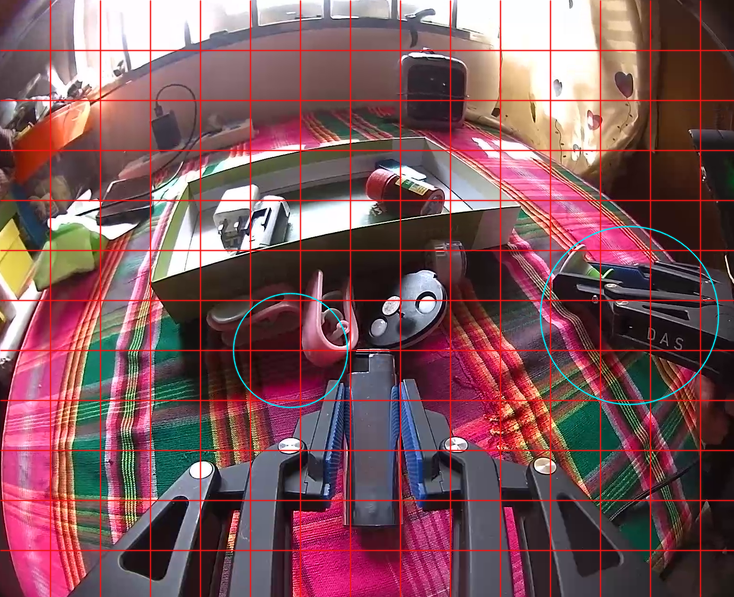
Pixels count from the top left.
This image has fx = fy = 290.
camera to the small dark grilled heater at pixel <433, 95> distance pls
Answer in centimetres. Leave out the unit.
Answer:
38.0
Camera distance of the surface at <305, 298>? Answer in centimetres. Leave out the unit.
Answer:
15.0
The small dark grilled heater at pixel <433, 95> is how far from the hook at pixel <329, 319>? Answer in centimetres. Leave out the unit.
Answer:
43.0
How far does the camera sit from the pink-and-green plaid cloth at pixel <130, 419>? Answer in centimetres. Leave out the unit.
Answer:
11.3
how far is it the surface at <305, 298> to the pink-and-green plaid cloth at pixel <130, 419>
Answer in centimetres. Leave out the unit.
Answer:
12.4
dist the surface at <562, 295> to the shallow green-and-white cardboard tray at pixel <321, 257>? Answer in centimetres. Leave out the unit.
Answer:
15.4
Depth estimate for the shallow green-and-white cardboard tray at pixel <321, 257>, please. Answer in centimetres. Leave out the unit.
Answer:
15.8
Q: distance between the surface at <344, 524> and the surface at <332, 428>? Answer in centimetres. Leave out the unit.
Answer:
3.9
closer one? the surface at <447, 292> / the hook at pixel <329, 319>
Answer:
hook at pixel <329, 319>
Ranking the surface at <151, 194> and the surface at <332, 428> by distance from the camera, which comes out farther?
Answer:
surface at <151, 194>
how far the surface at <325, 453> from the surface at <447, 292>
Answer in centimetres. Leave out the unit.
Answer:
12.4
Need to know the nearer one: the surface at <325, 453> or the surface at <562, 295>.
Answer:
surface at <325, 453>
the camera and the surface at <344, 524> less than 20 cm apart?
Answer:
Yes.
